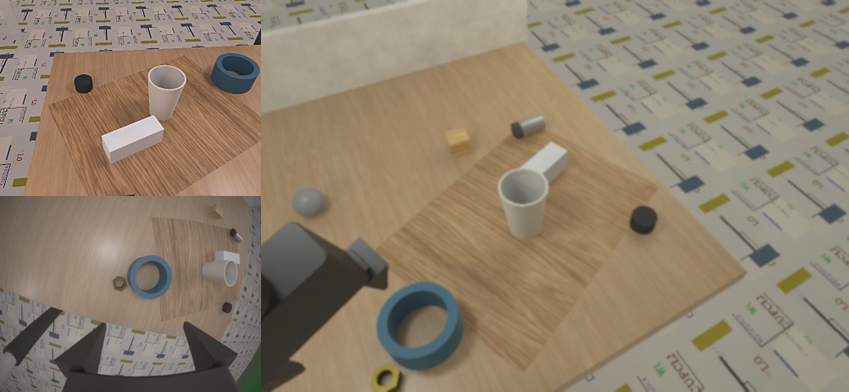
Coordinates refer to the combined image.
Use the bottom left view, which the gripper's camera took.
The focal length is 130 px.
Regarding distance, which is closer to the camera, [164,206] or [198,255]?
[164,206]

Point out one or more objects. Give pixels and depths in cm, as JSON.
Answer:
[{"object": "nut", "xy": [121, 287], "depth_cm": 30.8}, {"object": "battery", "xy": [236, 235], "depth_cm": 32.4}, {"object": "block", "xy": [227, 256], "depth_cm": 31.5}, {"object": "cap", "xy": [227, 307], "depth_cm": 38.4}, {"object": "cup", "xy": [218, 270], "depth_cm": 27.3}]

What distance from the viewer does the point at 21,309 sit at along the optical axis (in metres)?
0.93

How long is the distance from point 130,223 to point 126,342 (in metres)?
1.13

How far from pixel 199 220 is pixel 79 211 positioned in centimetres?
36.4

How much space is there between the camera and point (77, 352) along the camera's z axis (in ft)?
0.26

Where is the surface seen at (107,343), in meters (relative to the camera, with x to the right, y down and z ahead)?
(-0.232, 0.487, 1.164)

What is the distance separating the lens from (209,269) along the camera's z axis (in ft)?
1.04

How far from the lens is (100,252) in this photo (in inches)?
11.53

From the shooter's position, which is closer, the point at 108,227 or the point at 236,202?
the point at 108,227

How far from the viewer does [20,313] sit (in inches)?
36.76

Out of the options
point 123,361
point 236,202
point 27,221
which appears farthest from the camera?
point 123,361

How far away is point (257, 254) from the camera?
53.33 inches

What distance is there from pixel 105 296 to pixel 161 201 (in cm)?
31.7

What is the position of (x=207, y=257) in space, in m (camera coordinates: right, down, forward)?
(0.255, -0.122, 0.348)

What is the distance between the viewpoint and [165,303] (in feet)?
1.16

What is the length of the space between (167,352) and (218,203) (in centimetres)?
147.1

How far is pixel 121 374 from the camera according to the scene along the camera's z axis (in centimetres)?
129.7
